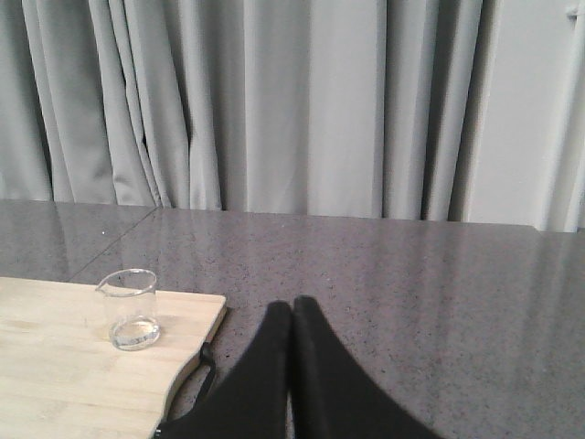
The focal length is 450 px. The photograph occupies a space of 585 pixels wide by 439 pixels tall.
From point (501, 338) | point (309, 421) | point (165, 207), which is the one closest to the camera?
point (309, 421)

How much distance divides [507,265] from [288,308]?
0.603 metres

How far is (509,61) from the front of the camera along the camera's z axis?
2.284 feet

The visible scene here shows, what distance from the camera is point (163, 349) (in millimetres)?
410

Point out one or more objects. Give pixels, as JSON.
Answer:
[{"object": "beaker", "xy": [132, 310]}]

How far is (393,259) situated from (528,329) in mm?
201

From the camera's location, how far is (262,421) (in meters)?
0.065

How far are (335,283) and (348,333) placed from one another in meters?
0.108

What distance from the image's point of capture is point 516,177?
752 millimetres

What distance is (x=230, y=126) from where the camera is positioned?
0.791 m

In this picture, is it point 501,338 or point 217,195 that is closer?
point 501,338

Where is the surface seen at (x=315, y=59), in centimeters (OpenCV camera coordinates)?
(3.3, -25.0, 74.8)

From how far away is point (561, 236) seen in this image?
0.730 meters

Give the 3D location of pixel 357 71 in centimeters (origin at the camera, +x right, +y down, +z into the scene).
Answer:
(10.0, -22.3, 72.5)

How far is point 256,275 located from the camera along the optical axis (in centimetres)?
58.7

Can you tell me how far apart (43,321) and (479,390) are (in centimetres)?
41.9

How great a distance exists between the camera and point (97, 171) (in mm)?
837

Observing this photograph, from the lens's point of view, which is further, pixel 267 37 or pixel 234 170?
pixel 234 170
